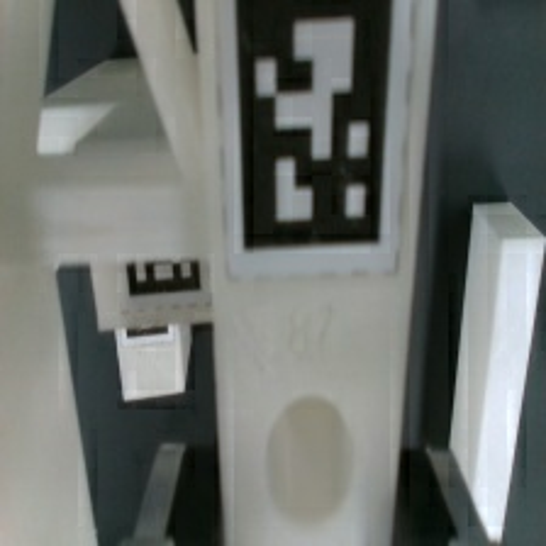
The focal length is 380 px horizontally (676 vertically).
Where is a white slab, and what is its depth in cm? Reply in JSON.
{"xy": [508, 252], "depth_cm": 18.2}
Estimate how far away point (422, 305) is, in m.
0.222
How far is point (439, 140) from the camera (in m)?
0.201
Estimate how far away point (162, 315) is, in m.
0.108
